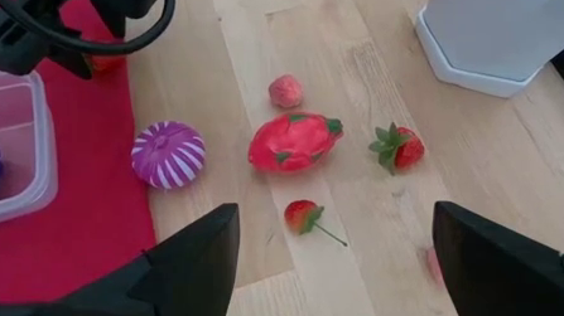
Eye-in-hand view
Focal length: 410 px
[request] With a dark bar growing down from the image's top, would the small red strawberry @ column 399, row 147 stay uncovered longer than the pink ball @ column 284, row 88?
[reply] yes
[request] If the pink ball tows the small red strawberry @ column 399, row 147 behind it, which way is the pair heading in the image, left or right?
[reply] left
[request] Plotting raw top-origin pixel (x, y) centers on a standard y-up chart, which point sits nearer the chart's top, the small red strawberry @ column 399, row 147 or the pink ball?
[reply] the small red strawberry
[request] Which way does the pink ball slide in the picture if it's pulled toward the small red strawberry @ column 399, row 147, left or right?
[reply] right
